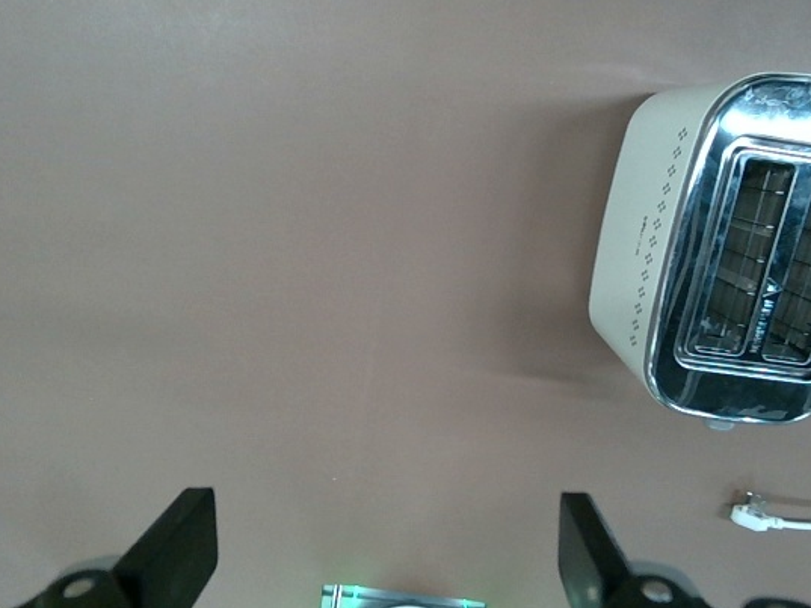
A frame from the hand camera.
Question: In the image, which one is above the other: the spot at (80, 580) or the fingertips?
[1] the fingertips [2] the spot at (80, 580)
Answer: [1] the fingertips

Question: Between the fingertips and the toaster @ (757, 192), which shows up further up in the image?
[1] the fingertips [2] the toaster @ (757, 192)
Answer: [2] the toaster @ (757, 192)

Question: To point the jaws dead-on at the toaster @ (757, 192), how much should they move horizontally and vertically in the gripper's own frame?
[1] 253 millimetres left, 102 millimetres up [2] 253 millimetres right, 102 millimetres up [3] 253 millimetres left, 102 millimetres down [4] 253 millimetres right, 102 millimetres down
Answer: [2] 253 millimetres right, 102 millimetres up

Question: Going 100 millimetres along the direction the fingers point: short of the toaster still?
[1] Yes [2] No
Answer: [1] Yes

